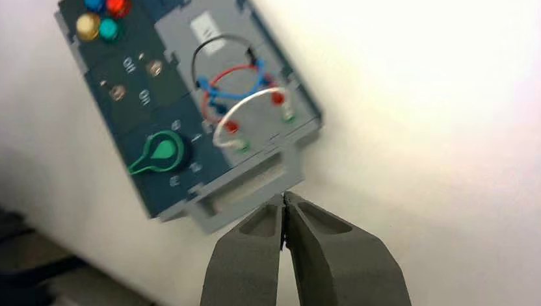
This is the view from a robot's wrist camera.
Looking at this photo, would you say point x=351, y=155 is nearer to the camera than point x=385, y=269?
no
Along the viewing direction, how far away is point x=296, y=90? I need it in inches.
12.1
Determine whether point x=411, y=200 is positioned farther from the camera than point x=248, y=228.
yes
